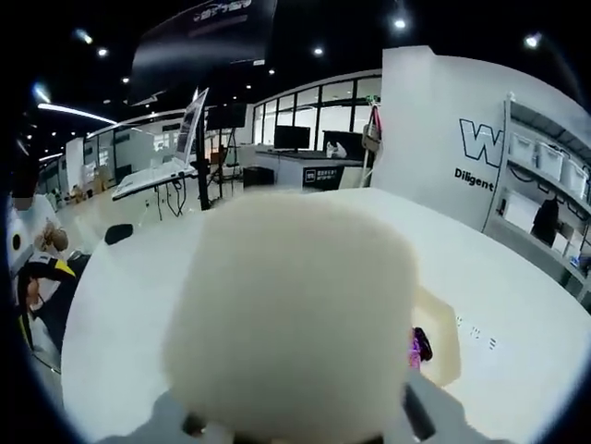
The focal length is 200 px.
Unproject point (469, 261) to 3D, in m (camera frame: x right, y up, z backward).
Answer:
(0.416, -0.072, -0.364)

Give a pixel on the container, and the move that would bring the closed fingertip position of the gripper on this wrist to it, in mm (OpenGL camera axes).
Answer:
(438, 338), offset (159, -81, -55)

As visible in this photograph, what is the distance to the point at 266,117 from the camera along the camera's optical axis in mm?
4662

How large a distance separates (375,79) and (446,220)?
10.489ft

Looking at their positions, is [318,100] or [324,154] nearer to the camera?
[324,154]

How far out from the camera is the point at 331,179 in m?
2.154

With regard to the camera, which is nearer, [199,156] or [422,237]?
[422,237]

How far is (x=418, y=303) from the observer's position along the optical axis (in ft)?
0.765

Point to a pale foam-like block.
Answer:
[291,319]

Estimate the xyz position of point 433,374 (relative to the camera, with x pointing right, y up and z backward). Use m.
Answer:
(0.142, -0.157, -0.139)

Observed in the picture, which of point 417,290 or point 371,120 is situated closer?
point 417,290

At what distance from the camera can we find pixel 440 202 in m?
1.945

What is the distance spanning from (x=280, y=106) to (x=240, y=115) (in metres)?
3.084

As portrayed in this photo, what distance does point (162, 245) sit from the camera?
13.52 inches

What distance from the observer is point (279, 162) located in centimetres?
219.2

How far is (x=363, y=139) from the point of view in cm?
220.6

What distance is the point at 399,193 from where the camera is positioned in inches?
88.94

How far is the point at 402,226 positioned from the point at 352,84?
11.747ft

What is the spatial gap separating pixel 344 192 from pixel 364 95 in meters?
3.073
